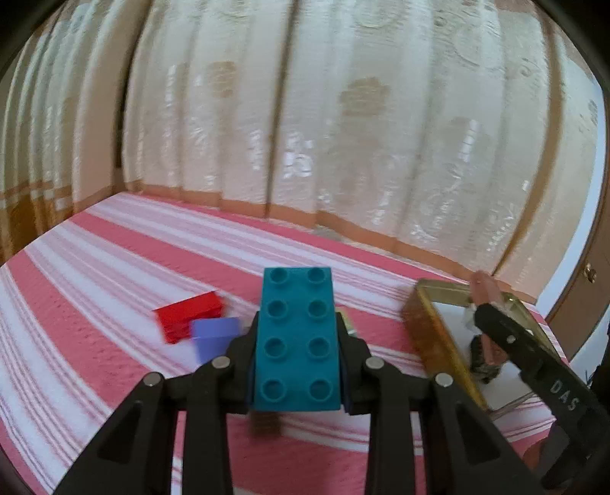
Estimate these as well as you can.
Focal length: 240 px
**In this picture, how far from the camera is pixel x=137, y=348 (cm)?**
16.2 centimeters

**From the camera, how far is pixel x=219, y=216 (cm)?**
41.4 centimeters

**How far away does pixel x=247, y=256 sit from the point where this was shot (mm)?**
324 millimeters

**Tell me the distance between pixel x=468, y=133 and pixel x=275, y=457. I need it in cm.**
49.2 centimeters

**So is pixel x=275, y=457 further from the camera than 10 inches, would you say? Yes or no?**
no

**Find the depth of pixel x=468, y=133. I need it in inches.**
10.7 inches

